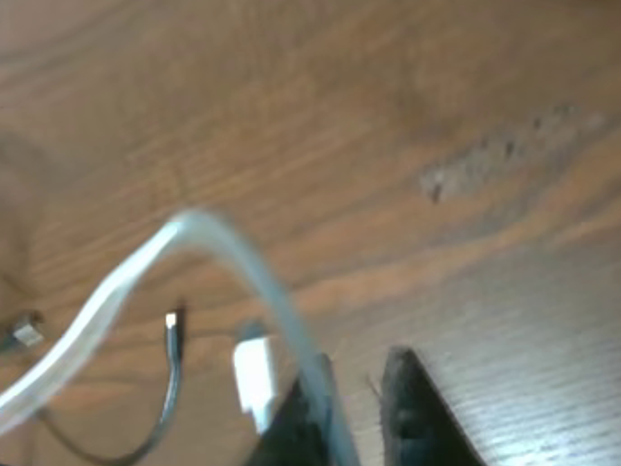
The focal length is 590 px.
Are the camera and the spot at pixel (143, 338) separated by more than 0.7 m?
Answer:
No
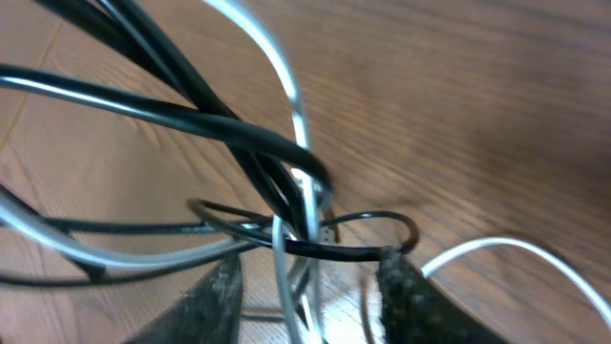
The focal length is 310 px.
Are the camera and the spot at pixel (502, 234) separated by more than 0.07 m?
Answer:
Yes
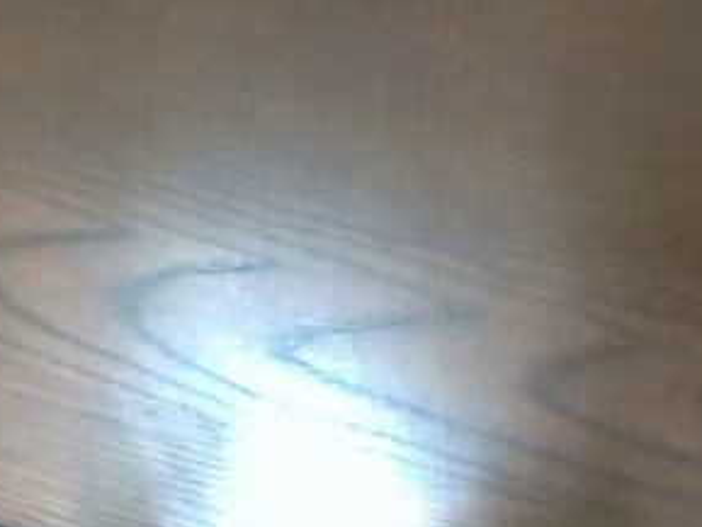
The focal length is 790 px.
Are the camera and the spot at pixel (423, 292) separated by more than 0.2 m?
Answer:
Yes
